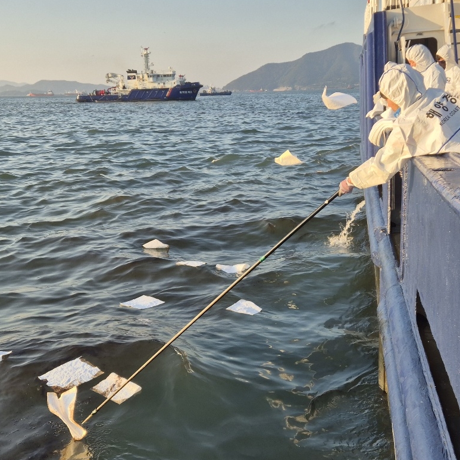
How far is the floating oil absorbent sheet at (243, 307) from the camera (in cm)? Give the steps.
Edge pixels: (232, 304), (260, 311)
True size ≈ 31.7 cm
Size in pixels = √((260 − 232)² + (311 − 304)²) = 29 px
Focal length ≈ 600 px
Distance from the camera = focal length × true size / size in pixels = 600 × 31.7 / 29 = 655.9 cm
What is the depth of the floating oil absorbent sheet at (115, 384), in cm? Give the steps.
Edge pixels: (92, 389), (141, 388)
True size ≈ 39.2 cm
Size in pixels = √((141 − 92)² + (389 − 388)²) = 49 px
Distance from the camera = focal length × true size / size in pixels = 600 × 39.2 / 49 = 480.0 cm
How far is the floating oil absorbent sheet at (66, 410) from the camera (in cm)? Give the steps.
Edge pixels: (67, 389), (79, 440)
True size ≈ 35.8 cm
Size in pixels = √((79 − 67)² + (440 − 389)²) = 52 px
Distance from the camera = focal length × true size / size in pixels = 600 × 35.8 / 52 = 413.1 cm
